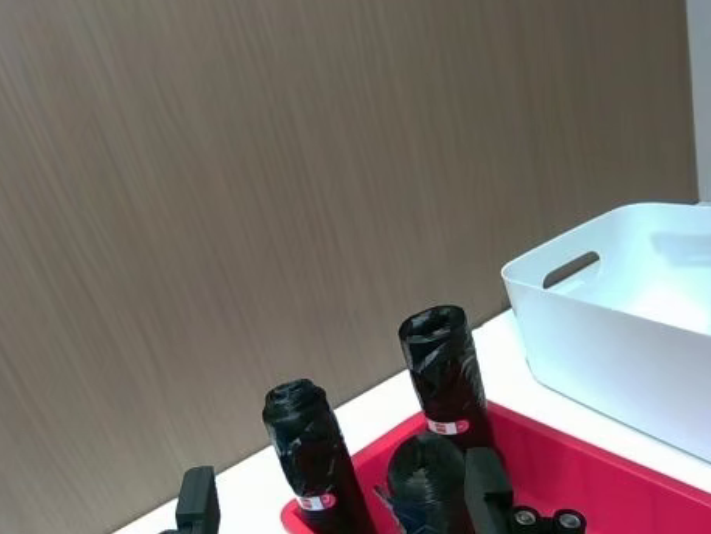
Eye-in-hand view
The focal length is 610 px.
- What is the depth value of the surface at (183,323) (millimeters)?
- 545 millimeters
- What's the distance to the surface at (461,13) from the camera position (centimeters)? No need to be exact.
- 64 centimeters
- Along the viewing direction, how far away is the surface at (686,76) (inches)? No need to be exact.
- 33 inches
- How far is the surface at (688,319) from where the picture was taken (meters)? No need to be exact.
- 0.61 meters
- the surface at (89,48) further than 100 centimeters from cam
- No
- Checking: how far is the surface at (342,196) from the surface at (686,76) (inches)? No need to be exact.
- 21 inches
